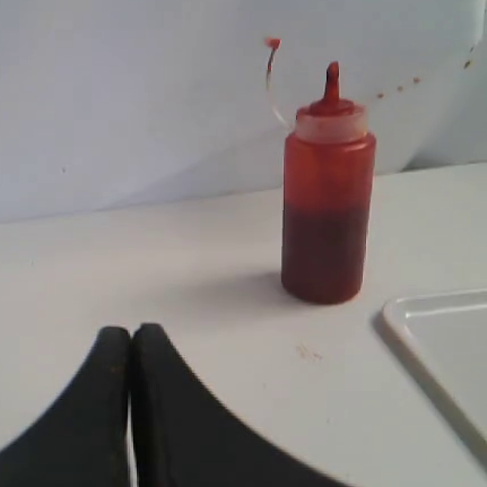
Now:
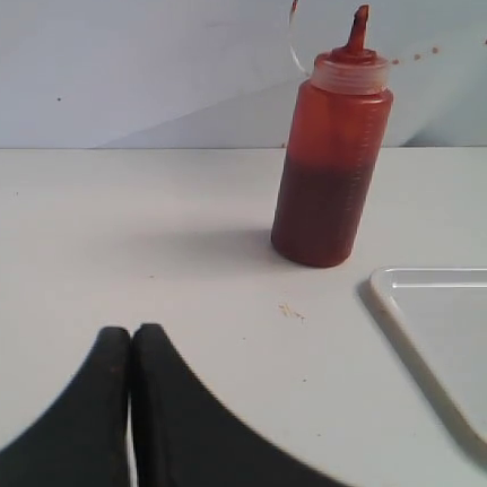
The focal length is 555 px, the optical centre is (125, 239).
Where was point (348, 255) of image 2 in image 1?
[358, 290]
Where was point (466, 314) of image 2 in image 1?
[478, 336]
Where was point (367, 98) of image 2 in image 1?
[351, 145]
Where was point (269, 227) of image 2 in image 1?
[278, 269]
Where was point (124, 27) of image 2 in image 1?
[118, 98]
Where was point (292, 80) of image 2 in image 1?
[279, 127]
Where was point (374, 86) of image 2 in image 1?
[356, 133]
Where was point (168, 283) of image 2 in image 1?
[187, 336]
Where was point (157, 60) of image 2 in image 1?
[153, 123]
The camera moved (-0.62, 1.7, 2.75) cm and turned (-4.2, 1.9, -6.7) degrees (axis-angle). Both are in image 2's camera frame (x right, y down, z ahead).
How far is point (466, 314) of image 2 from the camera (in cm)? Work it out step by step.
In image 1: (478, 336)
Lens distortion: too large to triangulate
Depth ≈ 43.0 cm
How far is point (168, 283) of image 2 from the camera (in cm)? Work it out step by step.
In image 1: (187, 336)
Lens distortion: small
Corrected for the turn = (187, 336) rotated by (4.2, -1.9, 6.7) degrees = (159, 300)
Disparity in y = 300 - 283 = 17 px
Pixels from centre = 300 - 239 = 61 px
Depth = (focal length * move down - pixels from centre * move ahead) / disparity = (555 * 1.7 - 61 * 2.75) / 17 = (943.5 - 167.75) / 17 = 775.75 / 17 = 45.6 cm
